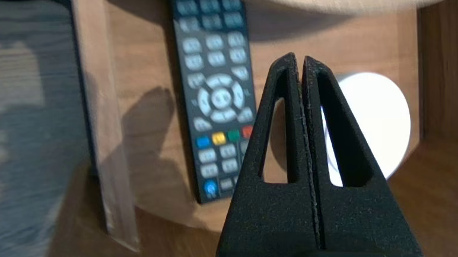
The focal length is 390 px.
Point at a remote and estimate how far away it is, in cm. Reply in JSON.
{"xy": [208, 10], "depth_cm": 24.2}
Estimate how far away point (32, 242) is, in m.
0.691
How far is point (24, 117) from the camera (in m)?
0.670
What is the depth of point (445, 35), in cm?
30.9
